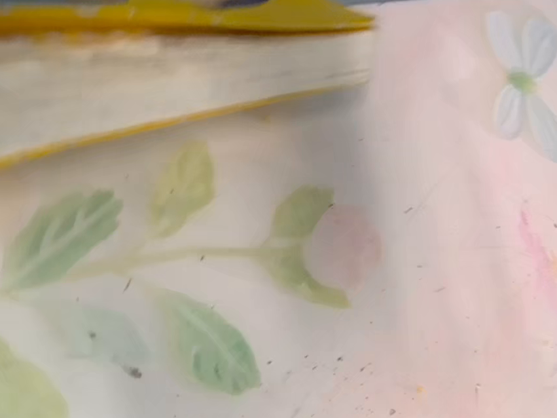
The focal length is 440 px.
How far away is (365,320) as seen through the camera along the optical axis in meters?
0.223

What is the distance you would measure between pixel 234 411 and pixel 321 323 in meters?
0.055

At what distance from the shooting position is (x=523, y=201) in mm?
290

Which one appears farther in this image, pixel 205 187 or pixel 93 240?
pixel 205 187

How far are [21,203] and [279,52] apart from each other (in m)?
0.107

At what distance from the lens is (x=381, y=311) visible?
227 mm

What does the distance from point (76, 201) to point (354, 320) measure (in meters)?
0.132

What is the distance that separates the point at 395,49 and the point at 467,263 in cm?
12.9

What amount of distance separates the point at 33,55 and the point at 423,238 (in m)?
0.193

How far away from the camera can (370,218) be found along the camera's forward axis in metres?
0.238

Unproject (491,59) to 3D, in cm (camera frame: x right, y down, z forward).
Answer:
(15.0, -9.6, 30.3)

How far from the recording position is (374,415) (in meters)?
0.213

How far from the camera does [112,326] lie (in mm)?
183

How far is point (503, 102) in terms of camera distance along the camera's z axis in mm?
300

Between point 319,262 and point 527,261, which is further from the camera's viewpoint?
point 527,261

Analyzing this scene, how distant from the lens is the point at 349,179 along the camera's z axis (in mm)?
238

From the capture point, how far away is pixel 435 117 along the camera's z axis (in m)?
0.272

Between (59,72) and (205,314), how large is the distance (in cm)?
9.9

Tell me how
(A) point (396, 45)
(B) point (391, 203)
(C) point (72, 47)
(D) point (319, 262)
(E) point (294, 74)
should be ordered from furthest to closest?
(A) point (396, 45) → (B) point (391, 203) → (D) point (319, 262) → (E) point (294, 74) → (C) point (72, 47)

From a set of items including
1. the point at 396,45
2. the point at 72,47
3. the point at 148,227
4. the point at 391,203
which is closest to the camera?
the point at 72,47

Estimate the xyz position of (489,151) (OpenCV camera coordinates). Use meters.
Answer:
(0.143, -0.036, 0.285)

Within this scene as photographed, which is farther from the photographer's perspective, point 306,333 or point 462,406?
point 462,406

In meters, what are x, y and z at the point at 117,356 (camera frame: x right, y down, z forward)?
(-0.061, 0.055, 0.181)
